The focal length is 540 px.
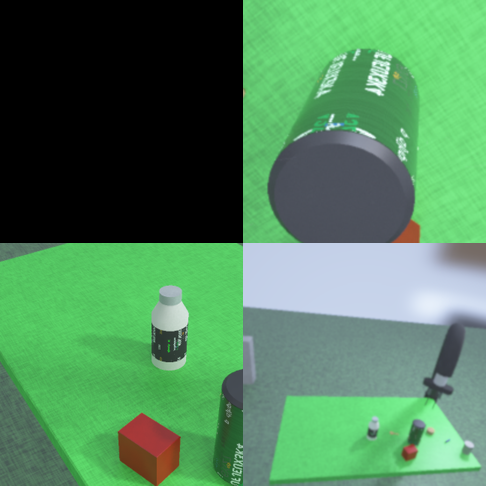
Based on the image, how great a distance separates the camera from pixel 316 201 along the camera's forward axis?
0.236 metres

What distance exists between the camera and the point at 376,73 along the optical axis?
0.292 meters

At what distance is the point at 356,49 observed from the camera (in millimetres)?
329

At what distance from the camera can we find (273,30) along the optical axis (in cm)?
33.4

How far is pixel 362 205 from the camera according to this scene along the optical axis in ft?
0.768

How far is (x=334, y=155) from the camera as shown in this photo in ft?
0.739
